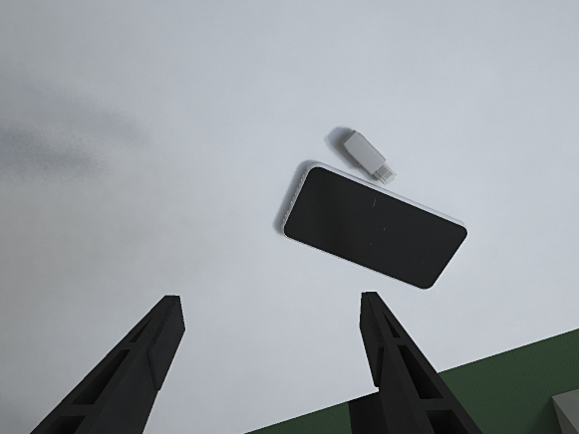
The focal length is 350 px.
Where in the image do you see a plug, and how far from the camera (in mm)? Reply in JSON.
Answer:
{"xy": [368, 157], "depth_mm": 252}

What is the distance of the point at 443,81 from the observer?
0.242 metres

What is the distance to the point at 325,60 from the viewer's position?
0.787 ft

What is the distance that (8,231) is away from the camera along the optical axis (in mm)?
306

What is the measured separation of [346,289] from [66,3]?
29.8 cm

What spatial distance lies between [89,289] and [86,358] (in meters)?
0.088

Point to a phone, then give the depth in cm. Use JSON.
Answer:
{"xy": [372, 227], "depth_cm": 28.0}

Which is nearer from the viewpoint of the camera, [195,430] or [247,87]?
[247,87]

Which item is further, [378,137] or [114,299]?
[114,299]

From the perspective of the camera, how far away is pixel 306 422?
1.759 meters

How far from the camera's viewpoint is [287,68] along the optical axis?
243mm

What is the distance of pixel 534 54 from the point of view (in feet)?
0.762

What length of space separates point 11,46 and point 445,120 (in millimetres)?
311

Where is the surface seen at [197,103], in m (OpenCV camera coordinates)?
(-0.066, -0.083, 0.256)

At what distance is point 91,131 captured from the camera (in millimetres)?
268

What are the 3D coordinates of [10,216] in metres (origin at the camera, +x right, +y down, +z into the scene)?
(-0.235, -0.001, 0.300)

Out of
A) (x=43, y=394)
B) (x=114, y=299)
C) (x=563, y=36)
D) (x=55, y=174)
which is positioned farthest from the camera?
(x=43, y=394)

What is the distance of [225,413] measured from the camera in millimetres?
386

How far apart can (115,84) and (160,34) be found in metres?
0.050
